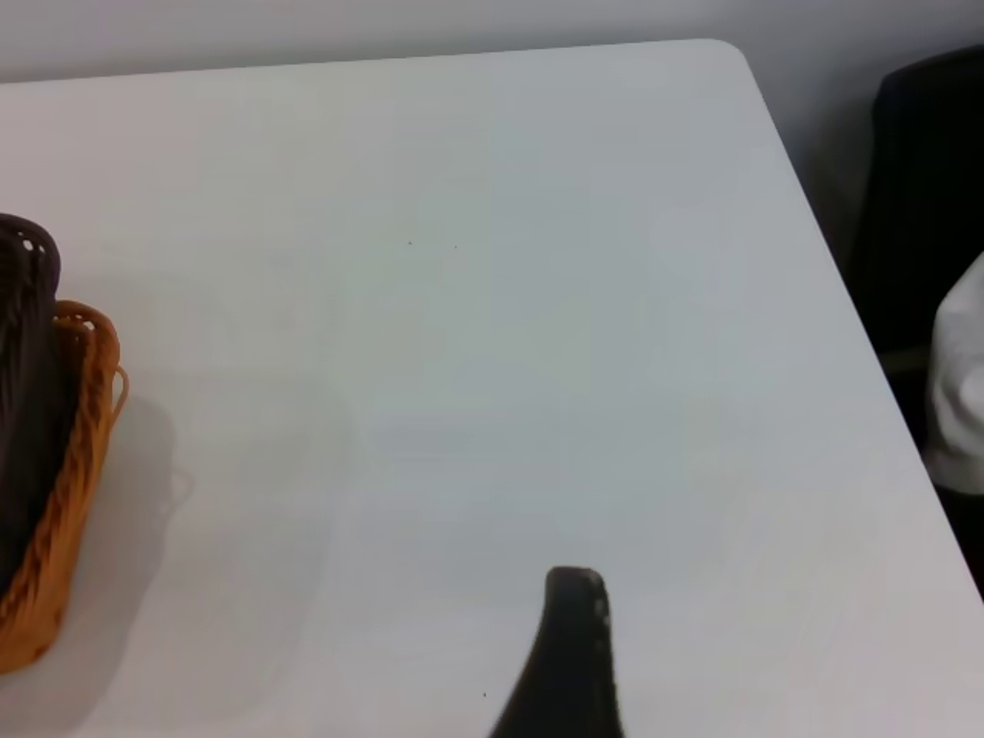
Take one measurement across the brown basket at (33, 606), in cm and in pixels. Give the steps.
Physical span ≈ 17.4 cm
Opposite edges: (32, 661), (99, 312)
Span in pixels = √((99 - 32)² + (661 - 312)²) = 355 px
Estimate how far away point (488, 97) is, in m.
0.727
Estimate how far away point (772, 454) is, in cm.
54.5
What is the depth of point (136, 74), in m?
0.772
